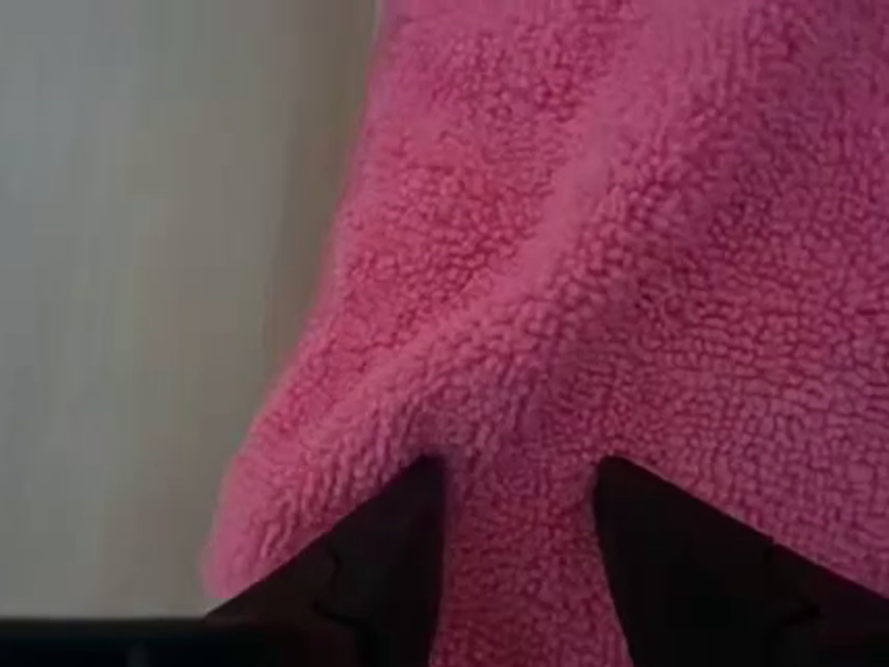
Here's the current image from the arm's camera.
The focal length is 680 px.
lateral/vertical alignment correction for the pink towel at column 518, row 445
0.003 metres to the left; 0.009 metres up
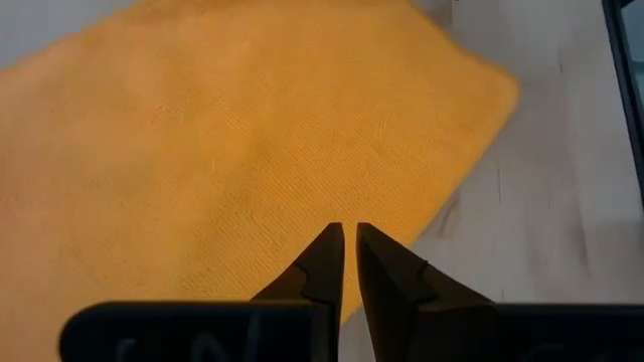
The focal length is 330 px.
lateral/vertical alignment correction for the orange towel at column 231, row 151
0.057 metres to the left; 0.015 metres up
